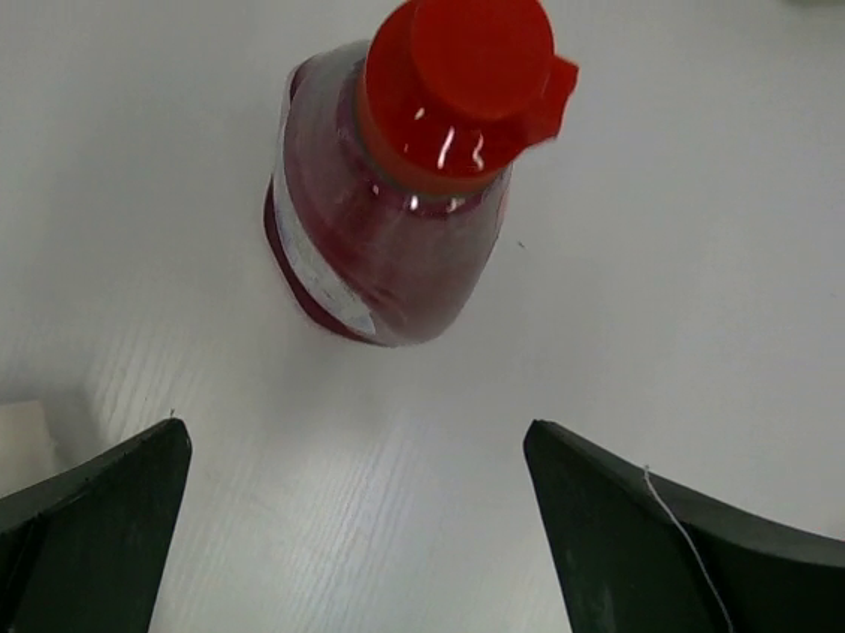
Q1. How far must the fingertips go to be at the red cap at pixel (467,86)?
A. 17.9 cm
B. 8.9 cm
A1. B

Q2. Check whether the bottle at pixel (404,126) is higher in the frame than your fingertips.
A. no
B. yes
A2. B

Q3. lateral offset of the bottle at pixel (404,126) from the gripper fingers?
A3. Right: 0.8 cm.

